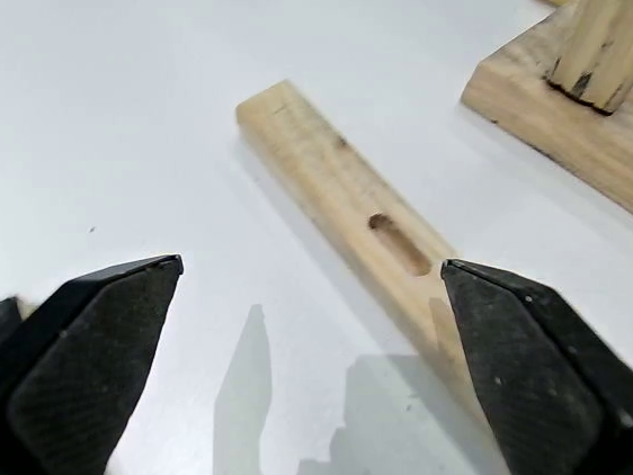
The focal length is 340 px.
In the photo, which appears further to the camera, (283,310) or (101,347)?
(283,310)

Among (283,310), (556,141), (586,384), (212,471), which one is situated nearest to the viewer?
(586,384)

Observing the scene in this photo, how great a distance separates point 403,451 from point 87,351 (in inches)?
4.39

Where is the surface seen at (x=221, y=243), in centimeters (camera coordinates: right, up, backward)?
(-4.6, -0.3, -16.4)

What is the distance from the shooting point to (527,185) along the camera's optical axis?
0.608 feet

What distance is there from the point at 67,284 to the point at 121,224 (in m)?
0.108

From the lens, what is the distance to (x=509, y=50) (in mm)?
207

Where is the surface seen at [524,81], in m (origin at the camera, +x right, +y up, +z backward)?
(0.116, 0.087, -0.193)

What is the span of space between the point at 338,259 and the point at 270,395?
2.61 inches

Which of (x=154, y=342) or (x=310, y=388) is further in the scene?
(x=310, y=388)

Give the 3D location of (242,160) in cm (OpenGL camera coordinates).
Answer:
(-4.1, 4.3, -19.1)

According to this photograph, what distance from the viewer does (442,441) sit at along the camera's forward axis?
124 mm

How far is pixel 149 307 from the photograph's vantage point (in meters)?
0.084

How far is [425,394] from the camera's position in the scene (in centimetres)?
13.2

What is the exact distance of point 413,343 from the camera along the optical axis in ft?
0.451

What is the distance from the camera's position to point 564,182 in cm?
18.8

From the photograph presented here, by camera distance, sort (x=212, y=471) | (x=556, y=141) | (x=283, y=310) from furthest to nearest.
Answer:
(x=556, y=141)
(x=283, y=310)
(x=212, y=471)

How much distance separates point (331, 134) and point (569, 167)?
0.135 meters

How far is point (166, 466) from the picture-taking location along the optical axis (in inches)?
4.51

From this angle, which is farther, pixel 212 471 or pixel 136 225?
pixel 136 225

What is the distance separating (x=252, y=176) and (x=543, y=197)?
155 millimetres

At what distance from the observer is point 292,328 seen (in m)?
0.144

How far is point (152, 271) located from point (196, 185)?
104mm
